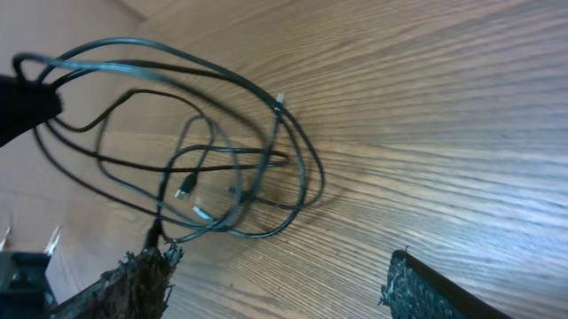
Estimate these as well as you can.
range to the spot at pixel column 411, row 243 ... 21.6 centimeters
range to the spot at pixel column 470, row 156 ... 20.7 centimeters
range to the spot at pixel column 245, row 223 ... 33.9 centimeters
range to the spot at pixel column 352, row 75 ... 30.0 centimeters
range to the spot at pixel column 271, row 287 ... 28.8 centimeters
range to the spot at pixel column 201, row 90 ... 51.0 centimeters
